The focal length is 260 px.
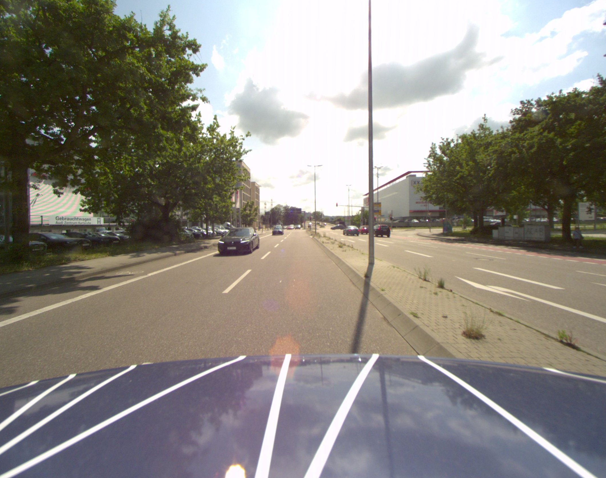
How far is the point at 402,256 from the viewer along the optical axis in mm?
13379

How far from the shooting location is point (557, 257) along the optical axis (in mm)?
14979

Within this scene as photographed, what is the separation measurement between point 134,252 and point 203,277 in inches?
358

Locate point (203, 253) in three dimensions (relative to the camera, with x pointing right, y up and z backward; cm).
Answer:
(-638, -89, -1617)

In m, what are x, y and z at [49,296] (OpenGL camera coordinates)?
(-6.61, -1.49, -6.41)

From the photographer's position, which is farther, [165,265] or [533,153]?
[533,153]

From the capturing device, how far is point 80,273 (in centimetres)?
866

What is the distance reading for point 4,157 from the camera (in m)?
8.56

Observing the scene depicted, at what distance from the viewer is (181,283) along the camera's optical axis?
774cm

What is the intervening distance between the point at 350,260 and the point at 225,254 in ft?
25.8

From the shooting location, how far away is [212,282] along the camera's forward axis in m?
7.67

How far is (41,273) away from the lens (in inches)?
336

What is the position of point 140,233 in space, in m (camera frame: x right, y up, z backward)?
(-13.49, 0.49, -20.53)

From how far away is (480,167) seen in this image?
3281cm

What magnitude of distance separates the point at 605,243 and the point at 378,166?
40586 mm

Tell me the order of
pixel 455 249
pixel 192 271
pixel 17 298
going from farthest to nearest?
pixel 455 249
pixel 192 271
pixel 17 298

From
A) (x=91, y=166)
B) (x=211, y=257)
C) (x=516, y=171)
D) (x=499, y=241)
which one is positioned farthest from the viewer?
(x=499, y=241)

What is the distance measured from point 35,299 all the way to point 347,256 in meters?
9.80

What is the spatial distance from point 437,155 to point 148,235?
33.0 m

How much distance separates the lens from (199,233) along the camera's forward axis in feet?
103

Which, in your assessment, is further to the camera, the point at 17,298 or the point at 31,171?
the point at 31,171

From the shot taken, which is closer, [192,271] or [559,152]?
[192,271]

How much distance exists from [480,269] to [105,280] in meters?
13.3
